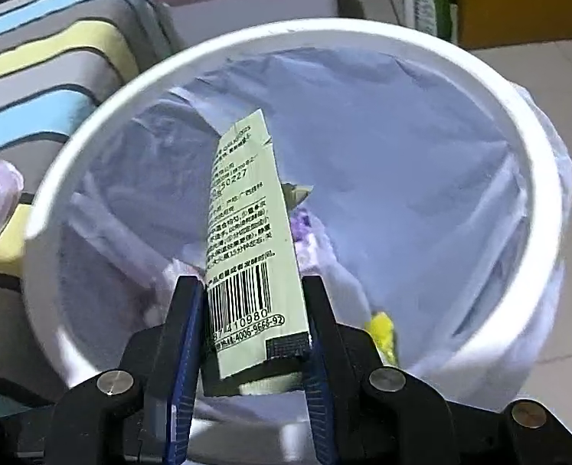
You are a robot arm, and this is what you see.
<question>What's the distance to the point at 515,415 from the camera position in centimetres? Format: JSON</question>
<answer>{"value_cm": 7.2}</answer>
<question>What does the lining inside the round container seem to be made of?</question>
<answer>Thin plastic</answer>
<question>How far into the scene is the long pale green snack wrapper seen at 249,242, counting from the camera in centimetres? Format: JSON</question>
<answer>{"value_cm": 12.0}</answer>
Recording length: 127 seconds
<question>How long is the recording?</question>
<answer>127 seconds</answer>
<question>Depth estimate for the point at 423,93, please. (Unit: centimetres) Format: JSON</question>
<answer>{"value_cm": 24.7}</answer>
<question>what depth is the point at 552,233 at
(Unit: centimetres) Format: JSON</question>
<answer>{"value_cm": 15.2}</answer>
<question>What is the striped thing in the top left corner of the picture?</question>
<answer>It looks like a piece of fabric with grey, yellow and blue stripes.</answer>
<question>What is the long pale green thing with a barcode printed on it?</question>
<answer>It looks like a packet or wrapper with printed text.</answer>
